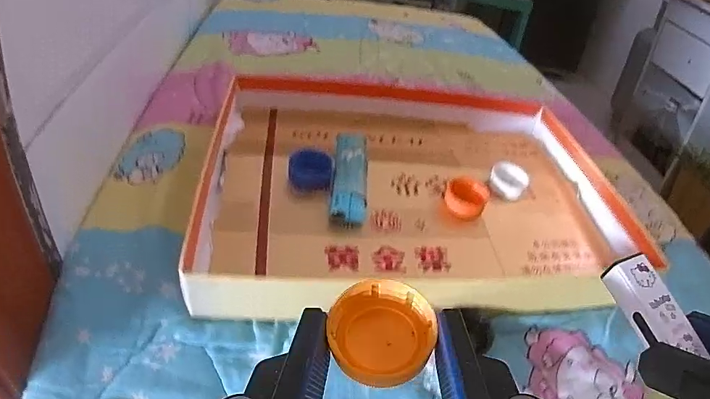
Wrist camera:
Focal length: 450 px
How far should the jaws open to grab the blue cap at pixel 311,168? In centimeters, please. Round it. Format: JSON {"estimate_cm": 3}
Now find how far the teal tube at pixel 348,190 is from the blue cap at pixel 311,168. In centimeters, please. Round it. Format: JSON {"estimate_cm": 3}
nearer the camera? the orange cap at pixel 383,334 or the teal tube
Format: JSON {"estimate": "orange cap"}
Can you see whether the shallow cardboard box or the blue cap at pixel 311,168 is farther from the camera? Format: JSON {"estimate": "blue cap"}
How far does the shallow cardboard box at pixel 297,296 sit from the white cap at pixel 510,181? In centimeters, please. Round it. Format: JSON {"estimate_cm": 20}
